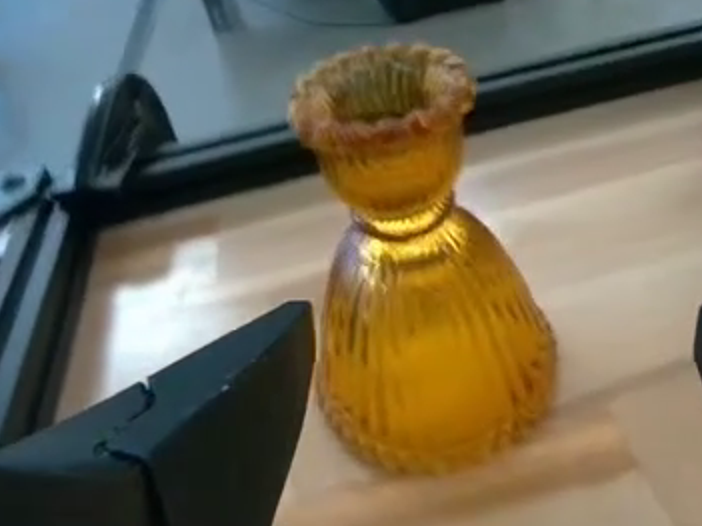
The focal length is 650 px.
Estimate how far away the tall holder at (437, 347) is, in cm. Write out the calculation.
Actual span ≈ 10.3 cm
Edge pixels: (405, 46), (445, 470)
Span in pixels = √((445 - 405)² + (470 - 46)²) = 426 px
Distance from the camera = focal length × actual span / span in pixels = 650 × 10.3 / 426 = 15.7 cm
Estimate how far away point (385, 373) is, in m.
0.156
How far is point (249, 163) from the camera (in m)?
0.266
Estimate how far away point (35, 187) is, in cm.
24.7
